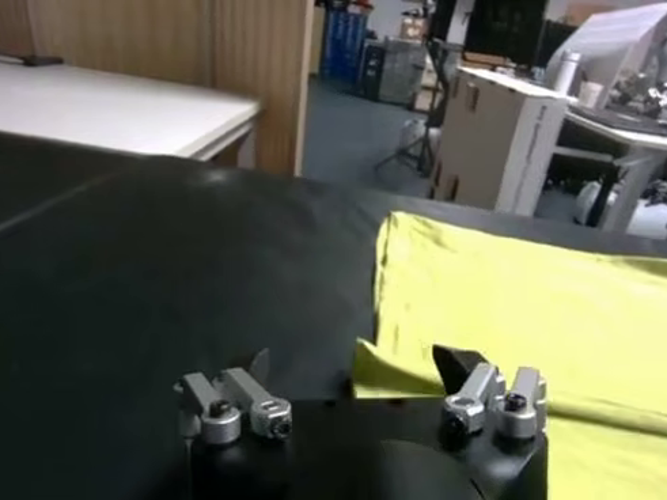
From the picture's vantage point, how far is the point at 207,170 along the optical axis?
569 mm

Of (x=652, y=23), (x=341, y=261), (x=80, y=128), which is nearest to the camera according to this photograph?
(x=341, y=261)

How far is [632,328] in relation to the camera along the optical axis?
0.37 meters

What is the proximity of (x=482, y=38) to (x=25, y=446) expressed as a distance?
7.297 ft

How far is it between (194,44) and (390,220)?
1.08 meters

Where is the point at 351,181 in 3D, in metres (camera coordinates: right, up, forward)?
(0.120, 0.465, 3.036)

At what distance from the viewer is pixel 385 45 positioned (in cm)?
571.0

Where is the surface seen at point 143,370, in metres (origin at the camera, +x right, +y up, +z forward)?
(-0.112, -0.071, 0.262)

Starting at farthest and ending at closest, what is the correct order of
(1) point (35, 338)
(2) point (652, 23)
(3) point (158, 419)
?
(2) point (652, 23)
(1) point (35, 338)
(3) point (158, 419)

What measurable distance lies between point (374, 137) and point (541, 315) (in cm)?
401.1

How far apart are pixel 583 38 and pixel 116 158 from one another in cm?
277.6

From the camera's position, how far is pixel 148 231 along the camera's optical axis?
1.350ft

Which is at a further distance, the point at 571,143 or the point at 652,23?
the point at 571,143

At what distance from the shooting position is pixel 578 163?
3609mm

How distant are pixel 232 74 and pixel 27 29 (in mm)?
604

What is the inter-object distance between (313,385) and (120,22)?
134.8cm

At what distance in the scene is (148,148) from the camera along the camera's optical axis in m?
0.64

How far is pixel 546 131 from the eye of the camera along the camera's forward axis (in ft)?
3.62

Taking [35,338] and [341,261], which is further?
[341,261]

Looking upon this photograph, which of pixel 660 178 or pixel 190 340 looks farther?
pixel 660 178

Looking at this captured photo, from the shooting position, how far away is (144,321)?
30.1 cm

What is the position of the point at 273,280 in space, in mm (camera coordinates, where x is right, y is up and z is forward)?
(-49, -25, 367)

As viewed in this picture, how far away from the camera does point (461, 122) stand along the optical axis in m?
1.52
